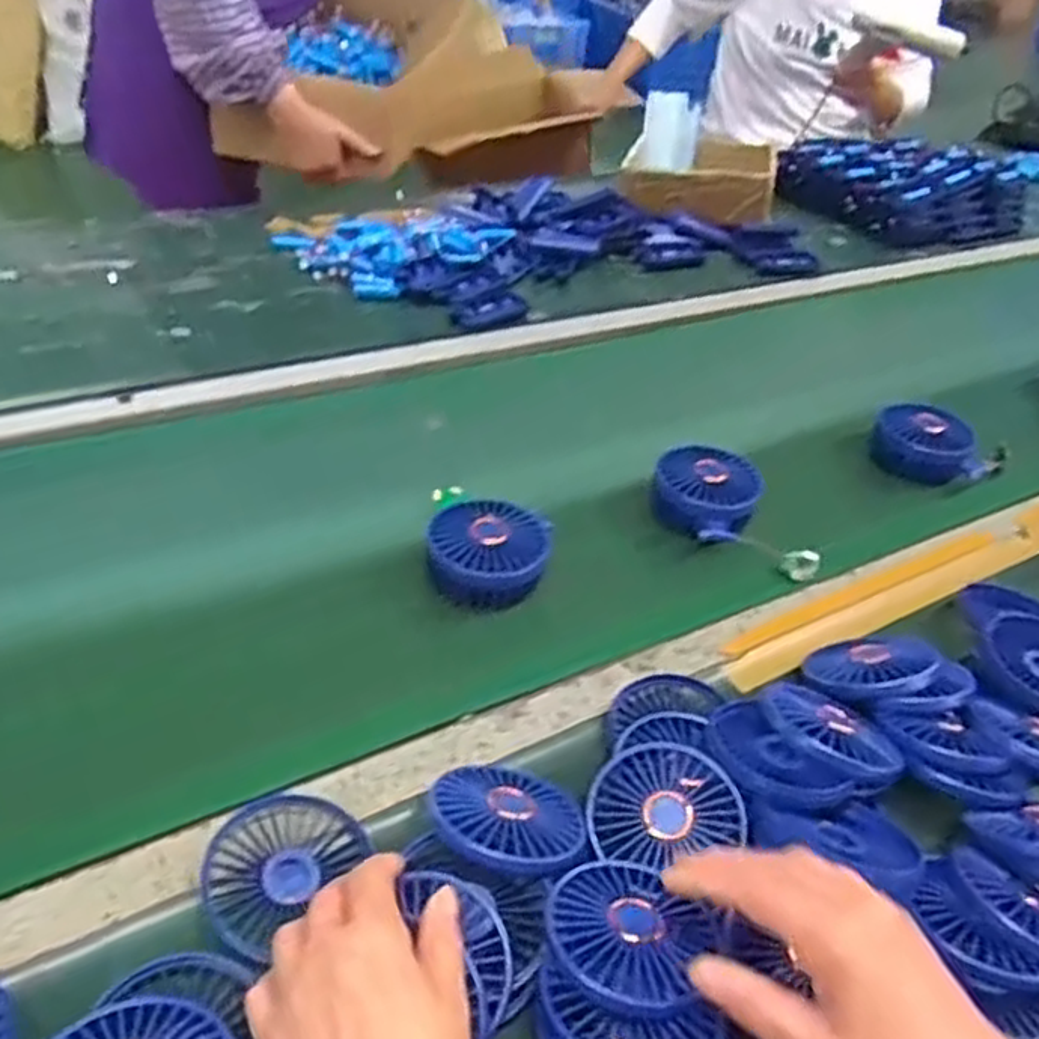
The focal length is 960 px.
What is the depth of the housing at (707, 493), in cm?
80.6
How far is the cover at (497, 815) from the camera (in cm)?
53.2
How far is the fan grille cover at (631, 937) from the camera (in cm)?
46.8
